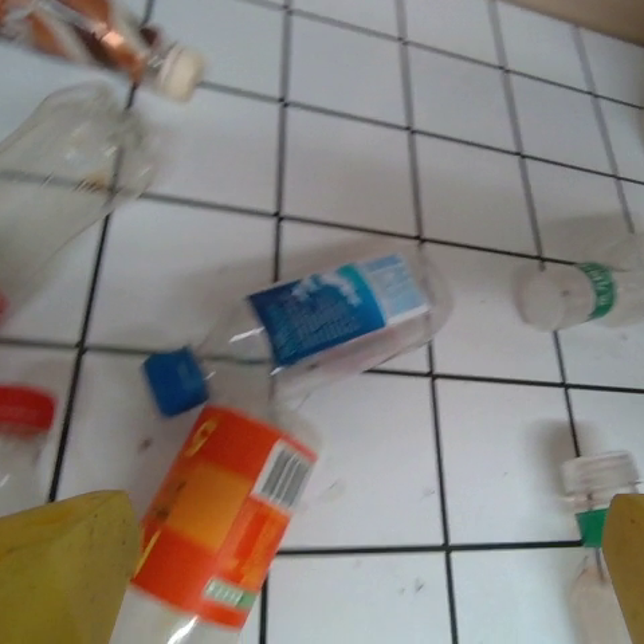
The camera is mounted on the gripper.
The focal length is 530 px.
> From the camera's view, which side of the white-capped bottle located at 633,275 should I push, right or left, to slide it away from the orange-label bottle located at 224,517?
Left.
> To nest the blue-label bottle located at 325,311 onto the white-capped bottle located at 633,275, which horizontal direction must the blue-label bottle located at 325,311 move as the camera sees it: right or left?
Right.
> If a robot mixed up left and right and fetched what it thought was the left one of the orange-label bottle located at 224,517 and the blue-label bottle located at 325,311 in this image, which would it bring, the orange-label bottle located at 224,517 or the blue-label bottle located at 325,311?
The blue-label bottle.
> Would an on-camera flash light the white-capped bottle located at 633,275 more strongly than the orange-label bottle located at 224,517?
No.
